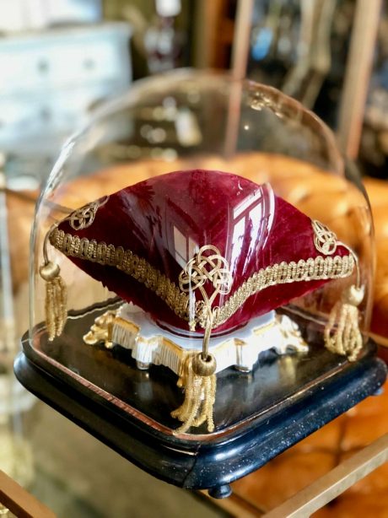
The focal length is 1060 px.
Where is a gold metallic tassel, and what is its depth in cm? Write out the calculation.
Location: (54, 299)
Edges: (50, 261), (56, 336)
Apparent span = √((56 − 50)² + (336 − 261)²) = 75 px
True span ≈ 6.0 cm
Distance = focal length × true span ÷ apparent span = 1060 × 6.0 ÷ 75 = 84.8 cm
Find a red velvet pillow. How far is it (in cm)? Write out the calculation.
Location: (191, 223)
Edges: (50, 235), (353, 261)
Apparent span = √((353 − 50)² + (261 − 235)²) = 304 px
True span ≈ 22.5 cm
Distance = focal length × true span ÷ apparent span = 1060 × 22.5 ÷ 304 = 78.5 cm
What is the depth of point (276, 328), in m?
0.84
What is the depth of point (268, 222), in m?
0.79
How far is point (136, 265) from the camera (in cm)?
78.1
